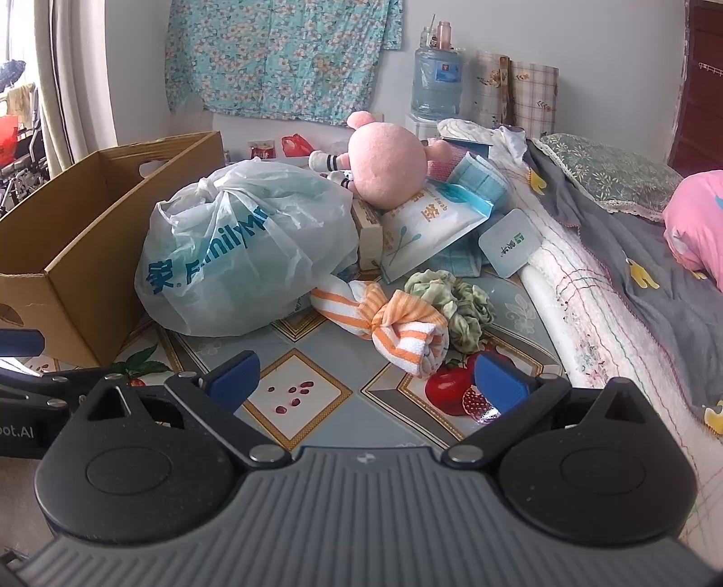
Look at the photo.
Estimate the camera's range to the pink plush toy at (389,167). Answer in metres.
approximately 0.328 m

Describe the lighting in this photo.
The scene is brightly and fairly evenly lit, with especially strong light near the window at the left.

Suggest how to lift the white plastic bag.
Grip the gathered plastic firmly and lift slowly so the thin bag doesn't tear.

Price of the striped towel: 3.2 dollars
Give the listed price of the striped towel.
3.2 dollars

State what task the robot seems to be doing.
Tidying or sorting items on a table

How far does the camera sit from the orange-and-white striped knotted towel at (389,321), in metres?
approximately 0.247 m

